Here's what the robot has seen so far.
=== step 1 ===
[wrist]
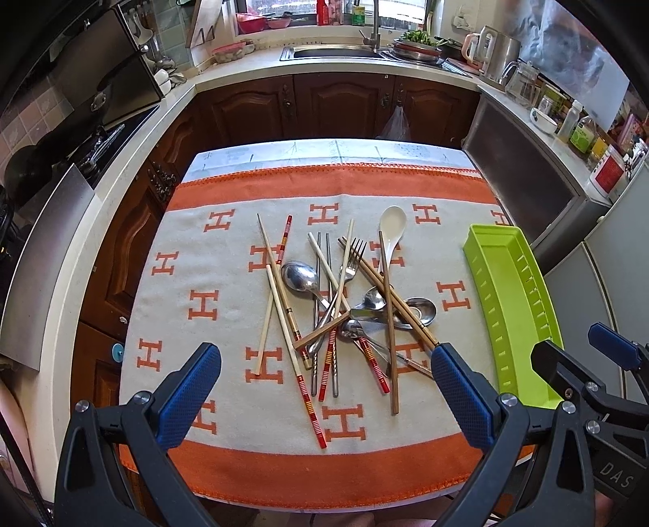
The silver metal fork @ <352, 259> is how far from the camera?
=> 34.4 centimetres.
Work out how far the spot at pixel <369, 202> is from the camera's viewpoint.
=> 40.1 centimetres.
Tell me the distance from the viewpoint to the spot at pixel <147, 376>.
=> 26.2 centimetres.
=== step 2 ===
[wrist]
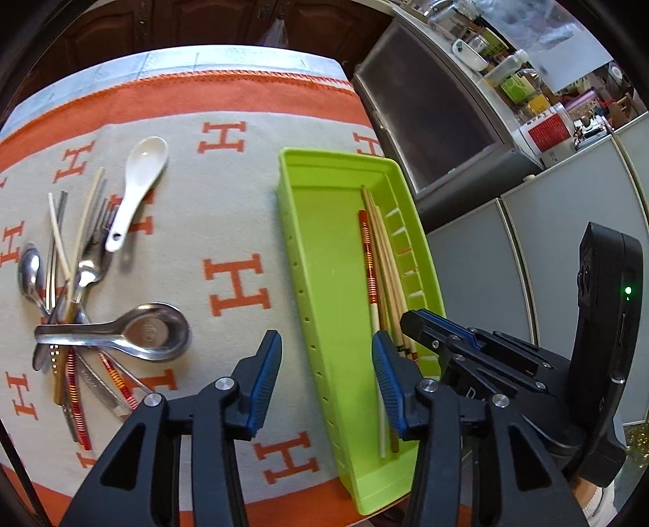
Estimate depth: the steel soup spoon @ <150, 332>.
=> 14.9 centimetres.
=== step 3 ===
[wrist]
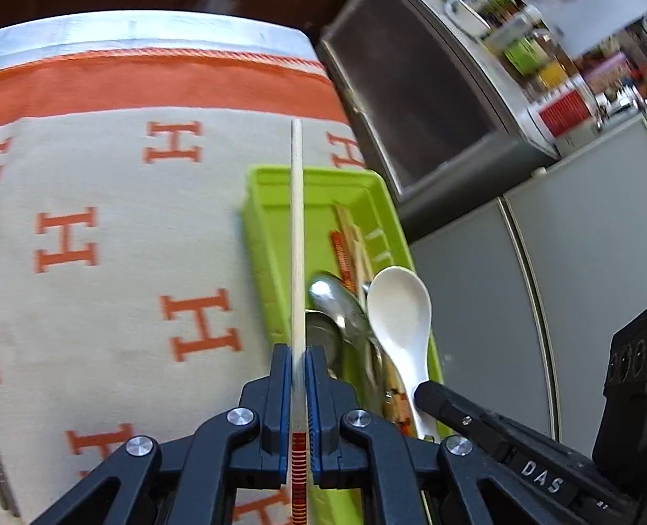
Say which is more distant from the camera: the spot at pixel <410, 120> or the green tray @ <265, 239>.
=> The spot at pixel <410, 120>.
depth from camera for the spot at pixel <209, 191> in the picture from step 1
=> 42.5 centimetres.
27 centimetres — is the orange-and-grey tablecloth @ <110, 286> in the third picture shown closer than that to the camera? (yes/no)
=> Yes.
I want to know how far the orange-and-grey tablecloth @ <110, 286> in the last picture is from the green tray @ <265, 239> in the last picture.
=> 10.8 centimetres.
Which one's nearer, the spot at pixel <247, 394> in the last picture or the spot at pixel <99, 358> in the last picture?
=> The spot at pixel <247, 394> in the last picture.
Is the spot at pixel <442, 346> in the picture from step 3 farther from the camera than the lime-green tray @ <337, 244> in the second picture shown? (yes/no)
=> Yes.
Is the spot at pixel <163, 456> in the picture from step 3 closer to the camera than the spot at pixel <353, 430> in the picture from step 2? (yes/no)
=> Yes.
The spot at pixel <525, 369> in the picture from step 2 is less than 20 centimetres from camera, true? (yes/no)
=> Yes.
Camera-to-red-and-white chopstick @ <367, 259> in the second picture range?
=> 22.6 centimetres.
